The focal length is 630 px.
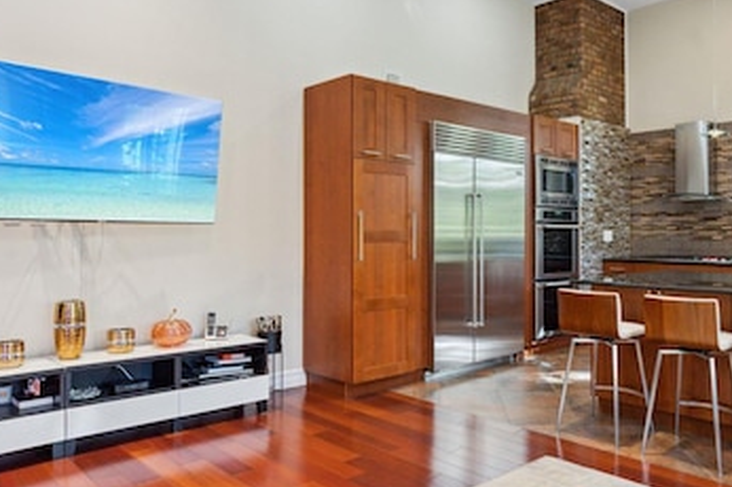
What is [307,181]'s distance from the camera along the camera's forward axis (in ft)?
16.6

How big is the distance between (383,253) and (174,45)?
6.73ft

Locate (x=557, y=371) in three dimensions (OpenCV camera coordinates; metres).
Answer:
(1.68, 1.11, 5.30)

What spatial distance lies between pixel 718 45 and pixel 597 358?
431cm

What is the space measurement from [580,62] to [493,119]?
179 cm

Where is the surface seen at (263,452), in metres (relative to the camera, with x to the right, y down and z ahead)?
(-0.54, 1.15, 3.56)

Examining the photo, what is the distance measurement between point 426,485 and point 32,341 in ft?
8.10

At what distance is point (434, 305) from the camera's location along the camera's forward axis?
5.10 meters

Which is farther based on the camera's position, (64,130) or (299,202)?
(299,202)

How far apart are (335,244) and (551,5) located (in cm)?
418

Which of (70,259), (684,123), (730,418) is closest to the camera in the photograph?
(730,418)

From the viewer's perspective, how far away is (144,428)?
3.98 metres

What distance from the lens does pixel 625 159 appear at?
7079 mm

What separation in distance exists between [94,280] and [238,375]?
3.50 ft

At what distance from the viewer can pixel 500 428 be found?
150 inches

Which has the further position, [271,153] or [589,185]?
[589,185]

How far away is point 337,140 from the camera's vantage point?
474 cm

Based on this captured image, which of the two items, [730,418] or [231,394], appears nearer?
[730,418]

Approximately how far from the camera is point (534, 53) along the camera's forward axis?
7.07 m

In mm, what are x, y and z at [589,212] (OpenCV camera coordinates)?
(2454, -338, 6601)

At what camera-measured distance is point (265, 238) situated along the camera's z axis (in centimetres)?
489

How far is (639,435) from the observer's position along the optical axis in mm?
3570

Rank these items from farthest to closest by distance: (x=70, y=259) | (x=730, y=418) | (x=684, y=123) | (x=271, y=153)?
1. (x=684, y=123)
2. (x=271, y=153)
3. (x=70, y=259)
4. (x=730, y=418)
